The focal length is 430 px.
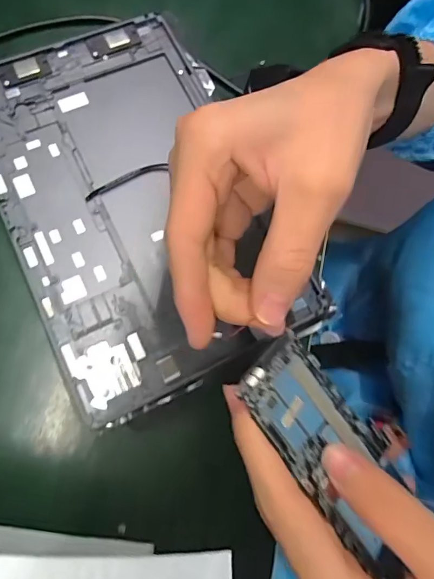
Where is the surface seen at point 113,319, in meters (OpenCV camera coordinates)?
(-0.068, 0.014, 0.264)

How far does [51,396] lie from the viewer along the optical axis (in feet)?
0.87

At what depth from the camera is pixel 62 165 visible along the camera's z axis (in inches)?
10.78

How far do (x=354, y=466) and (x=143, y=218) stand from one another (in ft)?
0.58

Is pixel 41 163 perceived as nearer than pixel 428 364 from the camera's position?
Yes

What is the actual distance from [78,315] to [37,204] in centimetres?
7.9

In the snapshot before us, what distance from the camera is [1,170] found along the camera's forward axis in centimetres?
26.4

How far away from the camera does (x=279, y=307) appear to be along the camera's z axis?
7.43 inches

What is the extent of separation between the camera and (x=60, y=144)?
27.6 centimetres

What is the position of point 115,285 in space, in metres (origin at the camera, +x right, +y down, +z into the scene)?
(-0.068, -0.006, 0.269)

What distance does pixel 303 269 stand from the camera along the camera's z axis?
183mm

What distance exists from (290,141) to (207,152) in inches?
1.40

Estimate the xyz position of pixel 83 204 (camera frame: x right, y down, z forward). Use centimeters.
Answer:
(-9.2, -6.0, 27.3)

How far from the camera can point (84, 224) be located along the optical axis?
10.67 inches

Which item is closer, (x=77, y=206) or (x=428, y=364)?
(x=77, y=206)

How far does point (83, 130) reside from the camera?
0.28 metres

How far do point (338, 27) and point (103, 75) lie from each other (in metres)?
0.22

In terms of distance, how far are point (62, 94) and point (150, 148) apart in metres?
0.08

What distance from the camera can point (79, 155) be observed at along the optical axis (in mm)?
277

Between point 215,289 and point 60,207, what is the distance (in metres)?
0.14
